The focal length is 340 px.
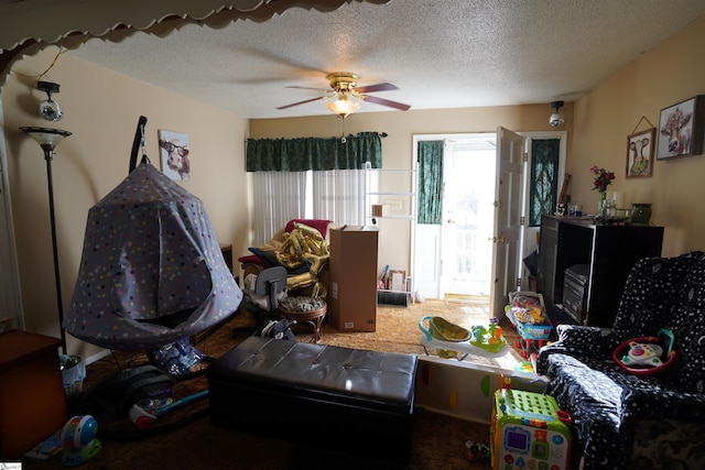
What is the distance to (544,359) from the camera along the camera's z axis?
200 cm

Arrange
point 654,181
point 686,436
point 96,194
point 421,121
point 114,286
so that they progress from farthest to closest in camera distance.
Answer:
1. point 421,121
2. point 96,194
3. point 654,181
4. point 114,286
5. point 686,436

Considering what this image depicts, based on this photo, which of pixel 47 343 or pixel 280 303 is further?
pixel 280 303

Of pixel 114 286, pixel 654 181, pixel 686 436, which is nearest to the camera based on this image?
pixel 686 436

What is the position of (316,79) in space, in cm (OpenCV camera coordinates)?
(-32, -138, 299)

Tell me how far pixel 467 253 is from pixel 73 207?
4150mm

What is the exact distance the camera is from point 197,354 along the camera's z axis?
264 centimetres

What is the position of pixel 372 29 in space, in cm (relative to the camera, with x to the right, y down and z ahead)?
(13, -128, 208)

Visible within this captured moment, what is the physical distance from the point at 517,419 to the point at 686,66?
7.44 ft

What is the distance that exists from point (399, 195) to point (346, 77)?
5.72ft

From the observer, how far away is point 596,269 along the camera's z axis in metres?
2.15

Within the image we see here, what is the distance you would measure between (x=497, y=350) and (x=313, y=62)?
8.20 ft

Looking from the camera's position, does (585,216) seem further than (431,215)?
No

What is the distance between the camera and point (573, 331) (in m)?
2.00

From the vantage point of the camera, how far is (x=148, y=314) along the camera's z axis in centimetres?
177

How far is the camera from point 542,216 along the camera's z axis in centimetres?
316

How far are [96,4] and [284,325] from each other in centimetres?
225

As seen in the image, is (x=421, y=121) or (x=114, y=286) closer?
(x=114, y=286)

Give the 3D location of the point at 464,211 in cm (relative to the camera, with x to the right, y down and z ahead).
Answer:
(146, -30, 440)

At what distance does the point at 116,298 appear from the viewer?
1.65 meters

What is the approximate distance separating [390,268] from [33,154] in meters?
3.53

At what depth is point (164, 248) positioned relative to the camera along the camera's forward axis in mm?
1803

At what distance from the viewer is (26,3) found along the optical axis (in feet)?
3.94
